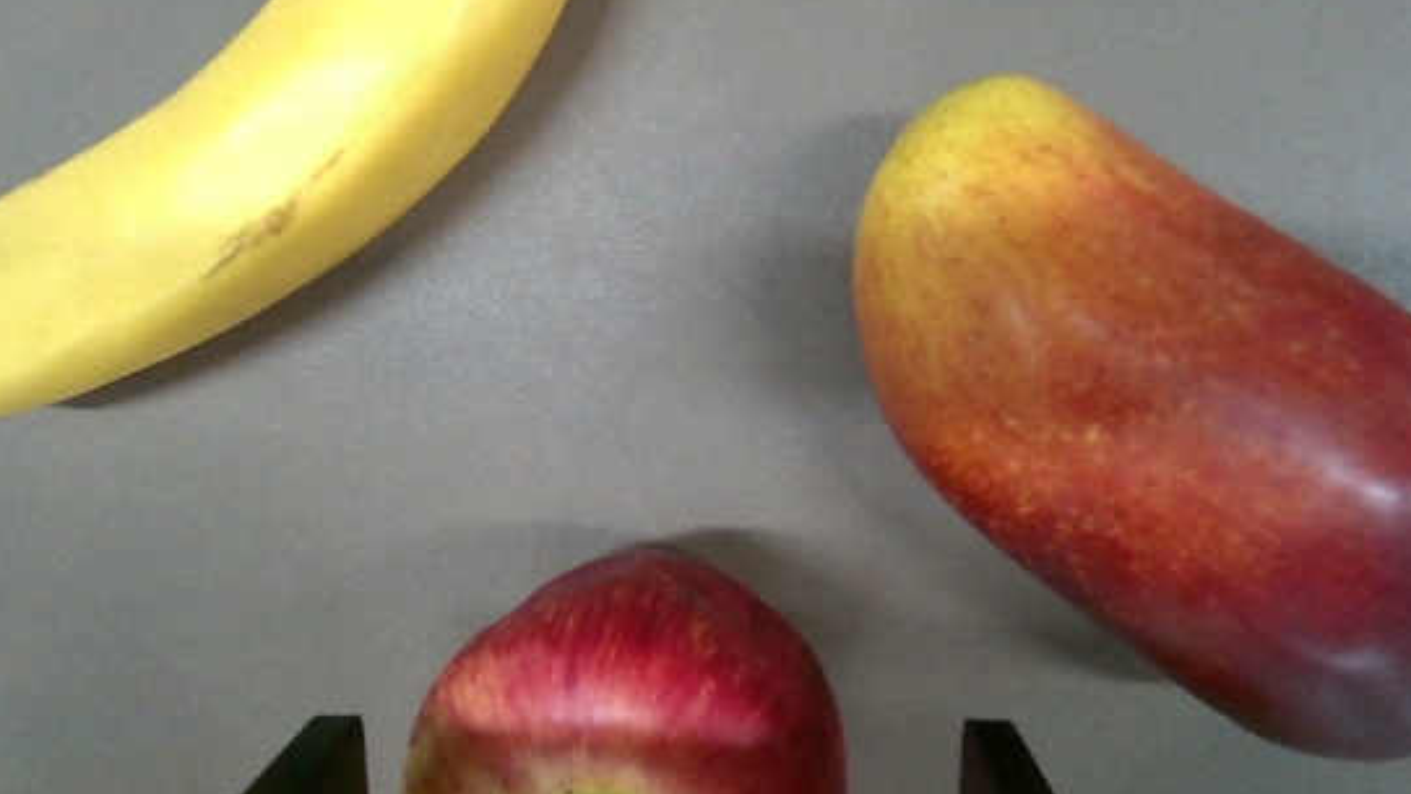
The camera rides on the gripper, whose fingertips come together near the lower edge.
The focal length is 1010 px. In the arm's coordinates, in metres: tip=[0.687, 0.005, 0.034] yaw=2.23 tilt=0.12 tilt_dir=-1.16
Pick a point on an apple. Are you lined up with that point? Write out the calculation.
Apple: at (626, 784)
Where the gripper would land: (663, 775)
Offset right in the image ≈ 0.000 m
Offset up in the image ≈ 0.010 m
Image right, in the arm's axes = (cos(yaw), sin(yaw)) = (cos(2.23), sin(2.23)) = (-0.612, 0.790)
Image up, in the arm's axes = (-sin(yaw), cos(yaw)) = (-0.790, -0.612)
Move = offset right × image right + offset up × image up = 0.000 × (-0.612, 0.790) + 0.010 × (-0.790, -0.612) = (-0.008, -0.006) m
New position = tip + move = (0.687, 0.005) + (-0.008, -0.006) = (0.679, -0.001) m
Distance to move = √((-0.008)² + (-0.006)²) = 0.010 m
Lined up (within 0.02 m)? 0.010 < 0.02, so yes
